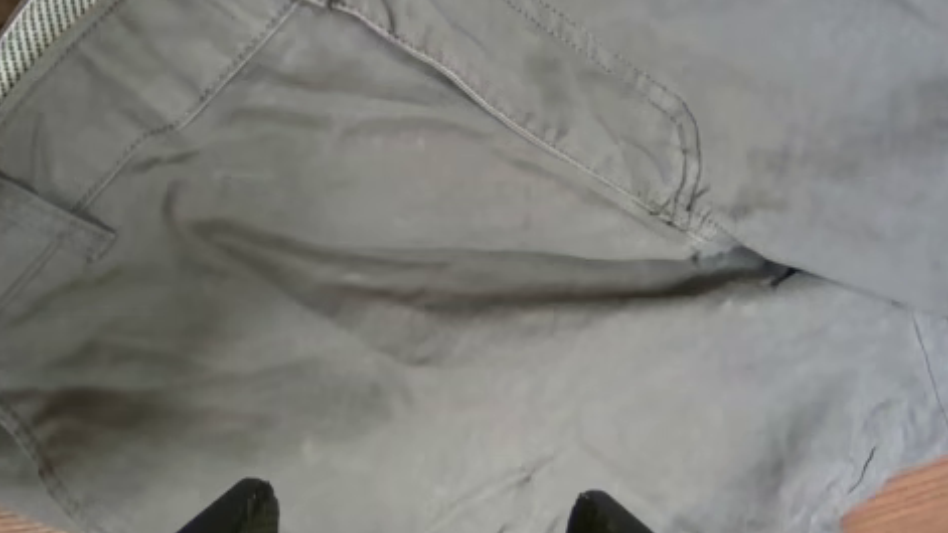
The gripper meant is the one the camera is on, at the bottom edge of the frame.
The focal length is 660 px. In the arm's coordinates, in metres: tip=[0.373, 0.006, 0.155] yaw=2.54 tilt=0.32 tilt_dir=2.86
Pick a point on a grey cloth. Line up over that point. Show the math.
Grey cloth: pixel (351, 244)
Where the gripper would land: (290, 225)
Offset right in the image: about 0.023 m
Offset up in the image: about -0.010 m
Image right, in the arm's axes = (cos(yaw), sin(yaw)) = (cos(2.54), sin(2.54)) = (-0.824, 0.566)
Image up, in the arm's axes = (-sin(yaw), cos(yaw)) = (-0.566, -0.824)
Move = offset right * image right + offset up * image up = 0.023 * (-0.824, 0.566) + (-0.010) * (-0.566, -0.824) = (-0.013, 0.021) m
New position = tip + move = (0.373, 0.006) + (-0.013, 0.021) = (0.360, 0.027) m
Length of the move = sqrt((-0.013)^2 + 0.021^2) = 0.025 m
Already lined up (within 0.02 m)? 0.025 >= 0.02, so no
